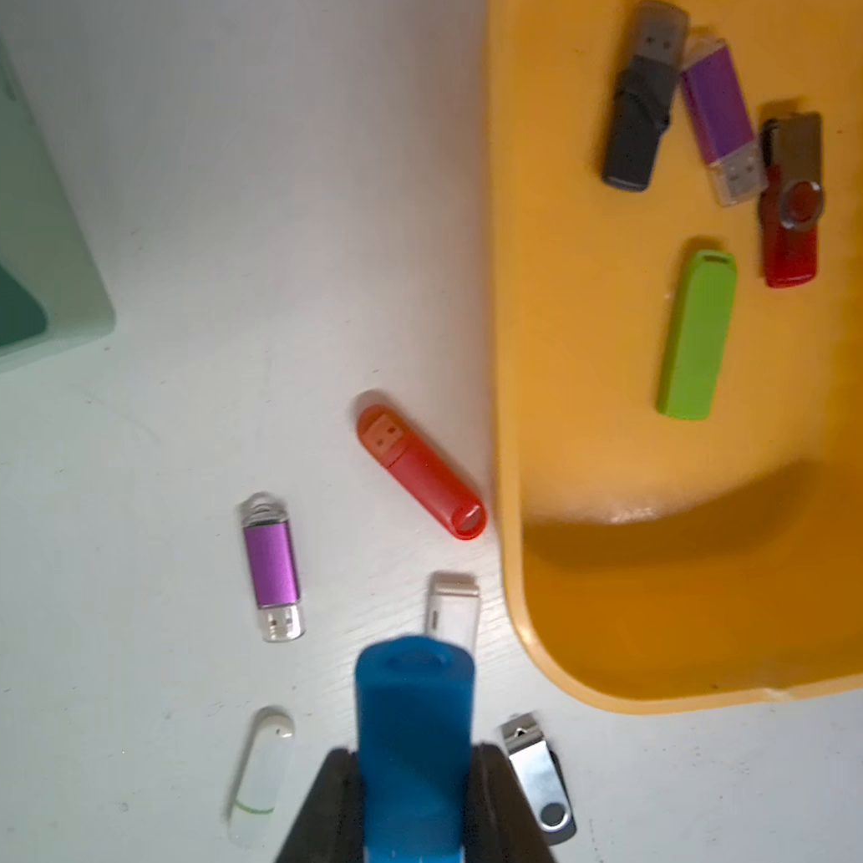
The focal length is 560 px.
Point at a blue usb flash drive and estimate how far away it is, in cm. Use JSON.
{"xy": [411, 792], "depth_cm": 8.4}
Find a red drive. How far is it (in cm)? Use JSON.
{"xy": [419, 469], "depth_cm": 21.2}
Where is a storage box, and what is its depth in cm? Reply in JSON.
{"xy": [756, 584], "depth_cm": 23.5}
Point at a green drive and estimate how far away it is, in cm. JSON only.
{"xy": [698, 333], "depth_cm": 20.8}
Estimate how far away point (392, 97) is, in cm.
19.1
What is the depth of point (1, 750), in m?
0.229
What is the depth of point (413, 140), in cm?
19.5
